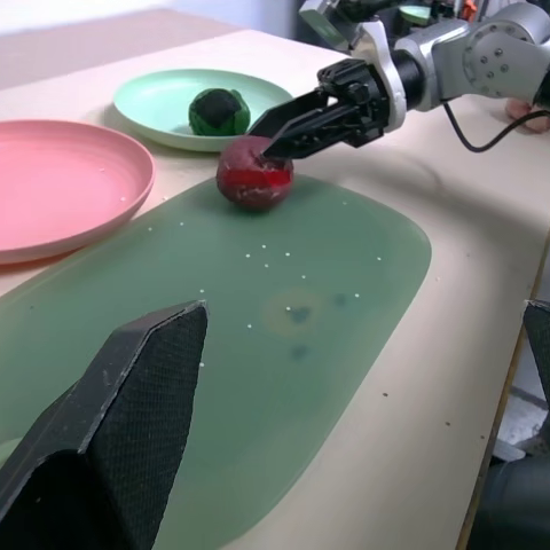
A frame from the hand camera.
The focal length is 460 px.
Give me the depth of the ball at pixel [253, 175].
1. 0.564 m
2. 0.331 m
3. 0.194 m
2.

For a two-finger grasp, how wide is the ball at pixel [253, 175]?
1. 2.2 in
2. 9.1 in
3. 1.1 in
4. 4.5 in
1.

